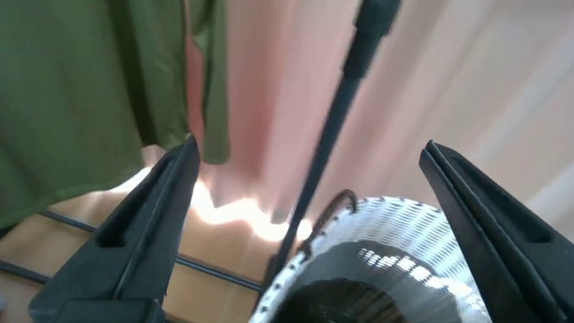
camera depth of point x=365, y=66:
25.5 cm
point x=71, y=220 distance from lens:
79.1 cm
closest between point x=260, y=47 and point x=224, y=300:
Point x=260, y=47
point x=52, y=22 / point x=484, y=65 distance:
64.9 cm
point x=52, y=22 distance to camera:
37.1 cm
